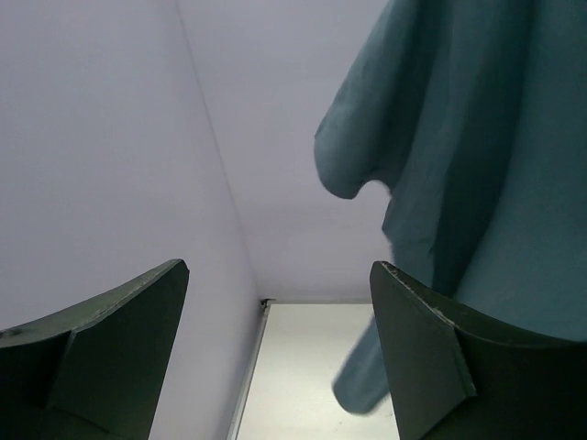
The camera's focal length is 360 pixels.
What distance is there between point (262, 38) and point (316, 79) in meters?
Around 0.118 meters
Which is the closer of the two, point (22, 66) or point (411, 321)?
Point (411, 321)
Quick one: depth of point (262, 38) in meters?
Around 0.622 meters
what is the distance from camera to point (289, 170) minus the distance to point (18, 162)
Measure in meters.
Around 0.452 meters
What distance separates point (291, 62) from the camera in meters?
Around 0.639 meters
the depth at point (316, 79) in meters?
Around 0.650 meters
